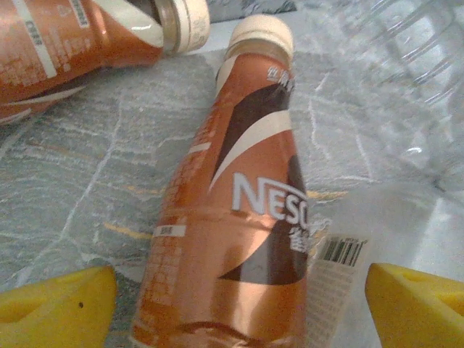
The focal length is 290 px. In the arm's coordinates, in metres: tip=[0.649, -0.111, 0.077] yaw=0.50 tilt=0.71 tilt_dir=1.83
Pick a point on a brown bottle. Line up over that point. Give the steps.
Brown bottle: at (232, 218)
Spot straight below the gripper: (239, 281)
Gap right in the image ≈ -0.005 m
Gap up in the image ≈ 0.019 m
Image right, in the arm's axes = (cos(yaw), sin(yaw)) = (cos(0.50), sin(0.50)) = (0.878, 0.479)
Image up, in the arm's axes = (-sin(yaw), cos(yaw)) = (-0.479, 0.878)
Move = gap right × image right + gap up × image up = -0.005 × (0.878, 0.479) + 0.019 × (-0.479, 0.878) = (-0.013, 0.014) m
Goal = tip + move = (0.649, -0.111) + (-0.013, 0.014) = (0.636, -0.097) m
Length of the move = √((-0.013)² + 0.014²) = 0.019 m
Lined up to begin with (within 0.02 m)? 0.019 < 0.02, so yes
